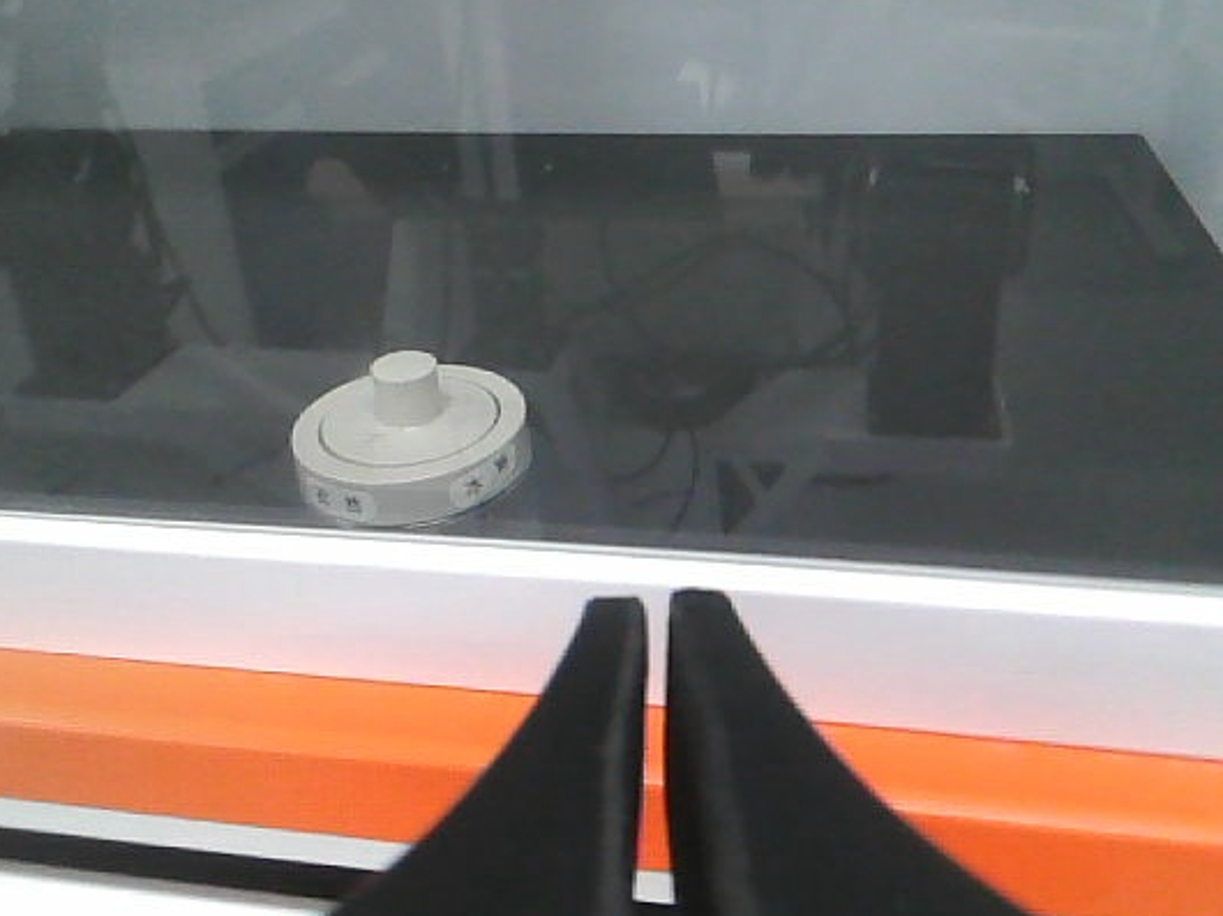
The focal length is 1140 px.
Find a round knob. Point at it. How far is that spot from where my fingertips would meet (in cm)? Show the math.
Where the fingertips would meet: pixel (653, 678), depth ≈ 12.0 cm
Round knob: pixel (407, 379), depth ≈ 35.2 cm
Forward = object depth - fingertip depth = 35.2 - 12.0 = 23.2 cm
Right of the fingertips ≈ -7.6 cm
Down from the fingertips ≈ -3.4 cm
Distance = sqrt(forward^2 + right^2 + down^2) = sqrt(23.2^2 + (-7.6)^2 + (-3.4)^2) = 24.6 cm
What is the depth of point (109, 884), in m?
0.312
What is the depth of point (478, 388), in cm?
39.5
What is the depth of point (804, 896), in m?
0.067
